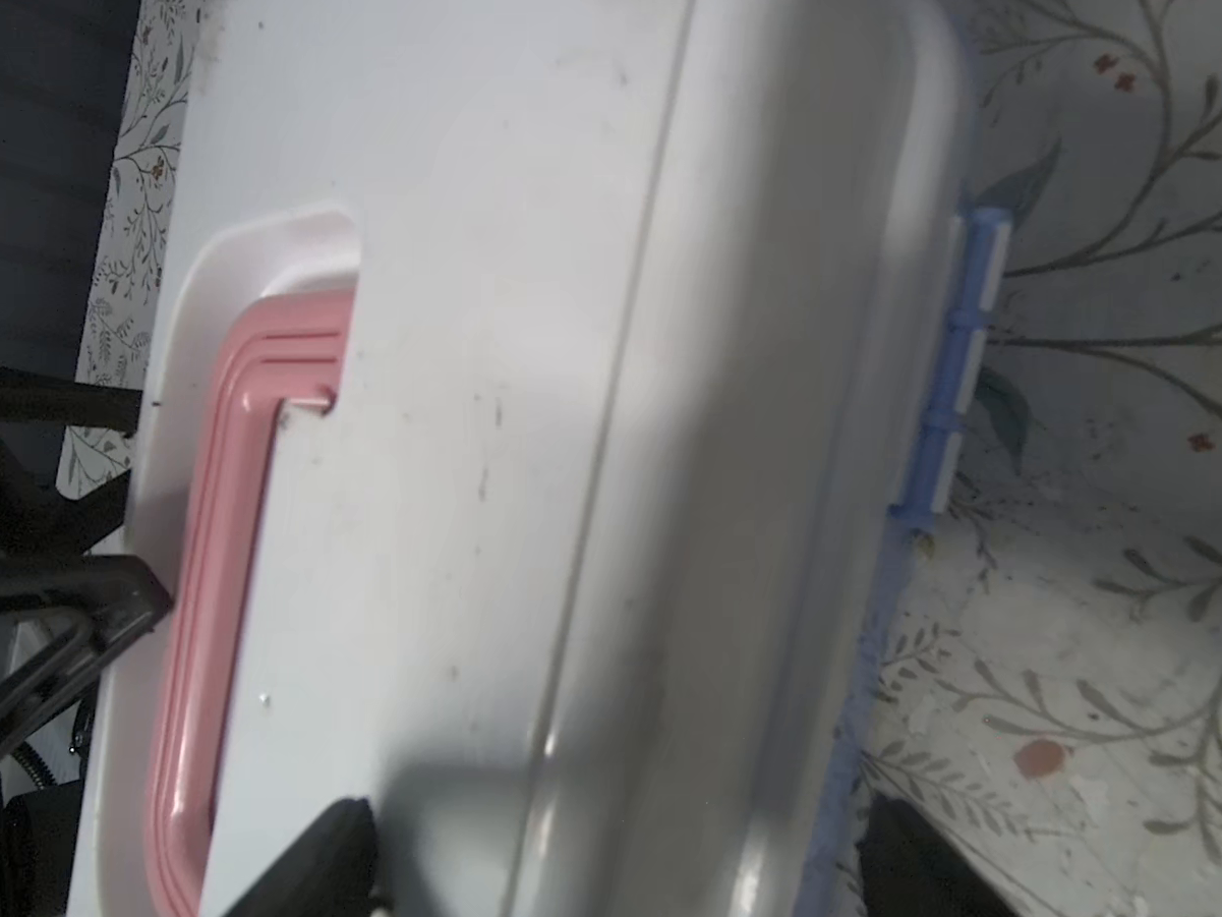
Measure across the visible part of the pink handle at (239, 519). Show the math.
True size ≈ 12.1 cm
Edges: (147, 876), (298, 294)
Size in pixels = √((298 − 147)² + (876 − 294)²) = 601 px
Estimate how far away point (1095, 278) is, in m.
0.16
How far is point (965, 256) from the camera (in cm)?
11.1
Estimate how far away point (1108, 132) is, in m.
0.16
